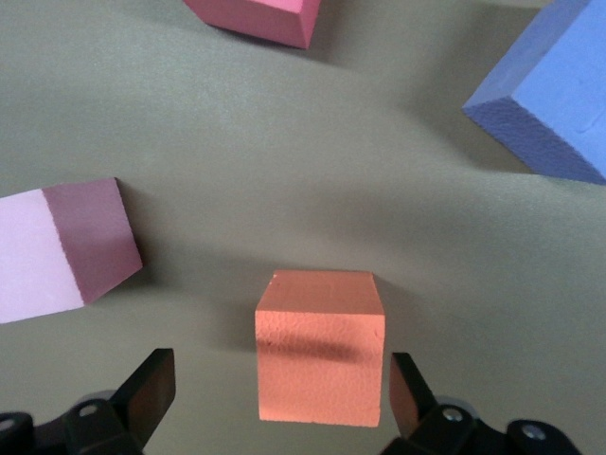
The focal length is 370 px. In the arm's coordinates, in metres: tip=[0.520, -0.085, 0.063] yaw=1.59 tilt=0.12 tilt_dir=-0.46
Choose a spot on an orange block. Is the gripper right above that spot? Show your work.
Orange block: at (320, 358)
Going straight down, the gripper lands at: (285, 359)
Error right in the image ≈ 0.017 m
Error up in the image ≈ 0.001 m
Image right, in the arm's axes = (cos(yaw), sin(yaw)) = (cos(1.59), sin(1.59)) = (-0.019, 1.000)
Image up, in the arm's axes = (-sin(yaw), cos(yaw)) = (-1.000, -0.019)
Move = error right · image right + error up · image up = 0.017 · (-0.019, 1.000) + 0.001 · (-1.000, -0.019) = (-0.001, 0.017) m
Target = tip + move = (0.520, -0.085) + (-0.001, 0.017) = (0.519, -0.068) m
Length of the move = √((-0.001)² + 0.017²) = 0.017 m
Lined up (within 0.02 m)? 0.017 < 0.02, so yes
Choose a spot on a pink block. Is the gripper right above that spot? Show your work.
Pink block: at (57, 260)
Going straight down, the gripper lands at: (285, 359)
Error right in the image ≈ -0.106 m
Error up in the image ≈ 0.048 m
Image right, in the arm's axes = (cos(yaw), sin(yaw)) = (cos(1.59), sin(1.59)) = (-0.019, 1.000)
Image up, in the arm's axes = (-sin(yaw), cos(yaw)) = (-1.000, -0.019)
Move = error right · image right + error up · image up = -0.106 · (-0.019, 1.000) + 0.048 · (-1.000, -0.019) = (-0.046, -0.107) m
Target = tip + move = (0.520, -0.085) + (-0.046, -0.107) = (0.474, -0.192) m
Length of the move = √((-0.046)² + (-0.107)²) = 0.116 m
Lined up (within 0.02 m)? 0.116 ≥ 0.02, so no
